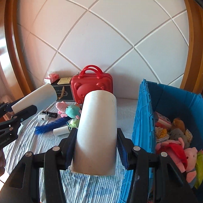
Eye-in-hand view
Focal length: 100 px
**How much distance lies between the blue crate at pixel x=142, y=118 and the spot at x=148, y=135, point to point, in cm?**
6.9 centimetres.

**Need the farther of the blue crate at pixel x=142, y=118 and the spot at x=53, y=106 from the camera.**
The spot at x=53, y=106.

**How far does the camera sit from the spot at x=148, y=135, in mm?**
210 millimetres.

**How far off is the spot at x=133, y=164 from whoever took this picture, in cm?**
6.4 centimetres.

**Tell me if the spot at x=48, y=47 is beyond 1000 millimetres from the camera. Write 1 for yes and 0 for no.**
0

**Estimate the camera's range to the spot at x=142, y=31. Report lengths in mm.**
485 millimetres.

